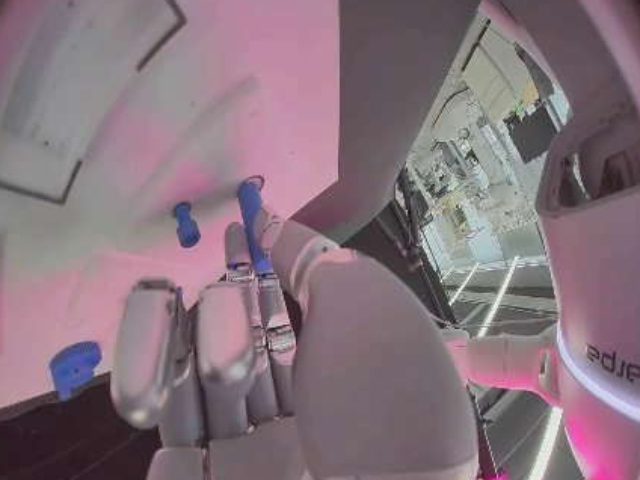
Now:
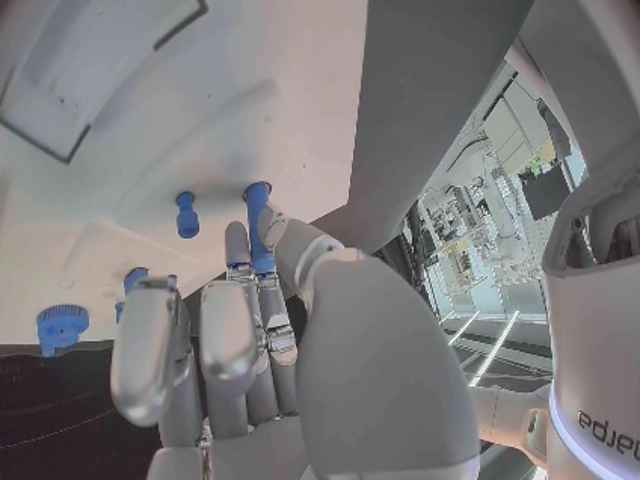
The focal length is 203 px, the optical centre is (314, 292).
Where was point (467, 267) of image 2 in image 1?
[462, 221]
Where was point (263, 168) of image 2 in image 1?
[254, 162]
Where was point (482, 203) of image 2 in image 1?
[470, 154]
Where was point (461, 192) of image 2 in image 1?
[447, 146]
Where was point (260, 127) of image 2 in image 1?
[247, 124]
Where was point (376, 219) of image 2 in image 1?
[367, 190]
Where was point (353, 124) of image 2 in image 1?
[336, 102]
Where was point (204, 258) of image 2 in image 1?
[206, 264]
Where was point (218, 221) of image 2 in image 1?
[217, 224]
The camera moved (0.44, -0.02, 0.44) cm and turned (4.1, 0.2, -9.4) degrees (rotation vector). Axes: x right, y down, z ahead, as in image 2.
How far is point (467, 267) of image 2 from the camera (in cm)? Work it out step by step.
In image 1: (462, 221)
Lens distortion: too large to triangulate
Depth by eye ≈ 274.4 cm
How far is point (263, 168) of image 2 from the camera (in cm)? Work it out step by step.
In image 1: (254, 162)
Lens distortion: too large to triangulate
Depth by eye ≈ 12.6 cm
